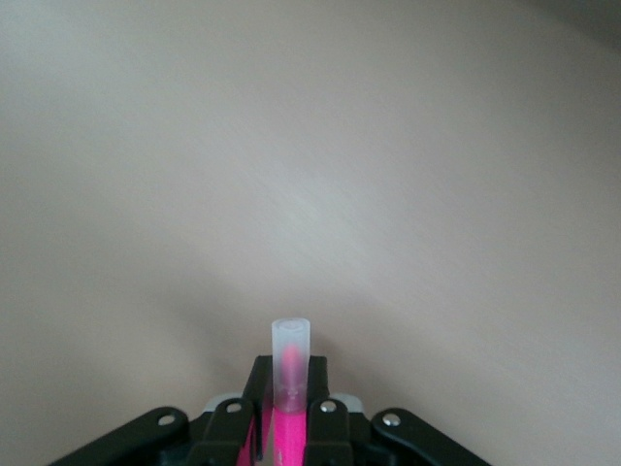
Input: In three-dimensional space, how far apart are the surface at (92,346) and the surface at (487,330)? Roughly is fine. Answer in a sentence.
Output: The distance separating the surface at (92,346) and the surface at (487,330) is roughly 24 cm.
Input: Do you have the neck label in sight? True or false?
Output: false
